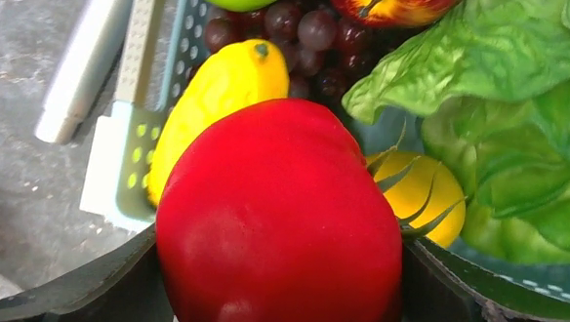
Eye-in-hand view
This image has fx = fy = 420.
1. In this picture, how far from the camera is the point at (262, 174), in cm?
By my estimate, the point at (262, 174) is 10.6 cm from the camera.
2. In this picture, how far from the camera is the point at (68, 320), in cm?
By my estimate, the point at (68, 320) is 6.8 cm from the camera.
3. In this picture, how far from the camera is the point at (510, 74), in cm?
By my estimate, the point at (510, 74) is 15.5 cm from the camera.
